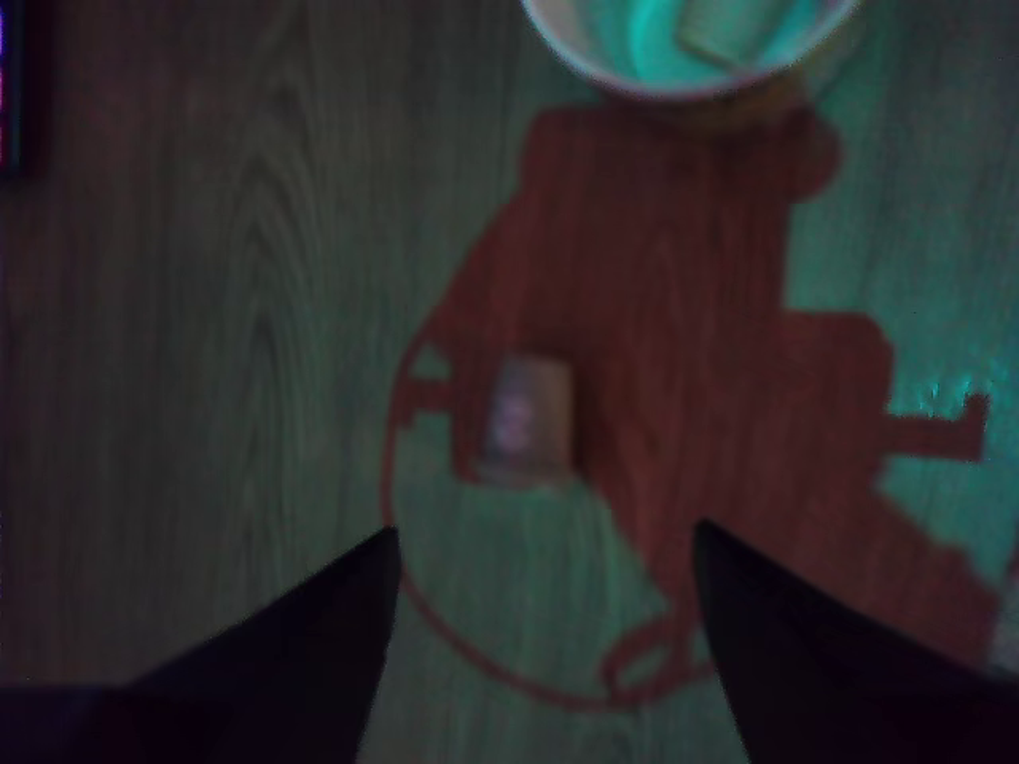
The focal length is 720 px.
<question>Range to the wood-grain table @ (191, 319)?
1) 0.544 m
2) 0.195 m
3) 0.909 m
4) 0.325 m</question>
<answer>4</answer>
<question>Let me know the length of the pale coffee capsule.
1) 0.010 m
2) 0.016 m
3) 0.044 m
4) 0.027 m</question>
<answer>3</answer>
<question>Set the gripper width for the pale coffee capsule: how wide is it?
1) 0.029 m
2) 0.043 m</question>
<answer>1</answer>
